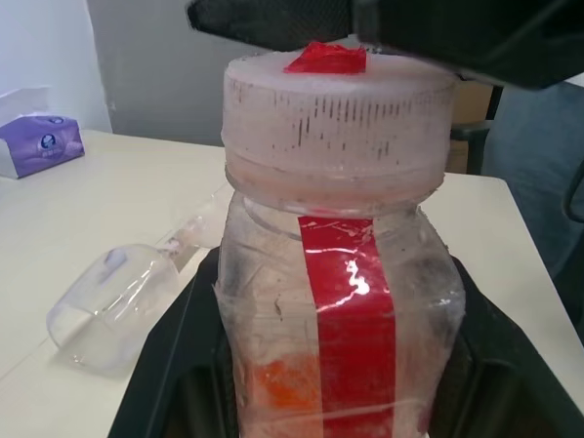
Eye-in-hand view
how far away is the spot at pixel column 411, row 392 from the camera in this shot
(in inches) Reply in plain English. Estimated at 2.5 inches.
Which lies at the greater depth: the spot at pixel column 110, row 370 or the spot at pixel column 271, row 199? Reply in plain English. The spot at pixel column 110, row 370, it's more distant.
what is distance of the spot at pixel column 409, row 5 to the camera
(in inches) Reply in plain English. It's roughly 2.4 inches from the lens.
the spot at pixel column 170, row 224 or the spot at pixel column 309, row 426 nearer to camera
Reply in plain English. The spot at pixel column 309, row 426 is nearer the lens.
Give me the range from the camera to the spot at pixel column 398, row 215. (in inches) Reply in plain English. 2.5 inches from the camera.
What is the Euclidean distance between the spot at pixel column 309, row 426 and the spot at pixel column 409, row 5 in inches? Reply in plain English. About 2.8 inches apart.
What's the spatial distance between the spot at pixel column 411, row 392 and the spot at pixel column 110, row 370 in inches? Reply in plain English. They're about 10.4 inches apart.
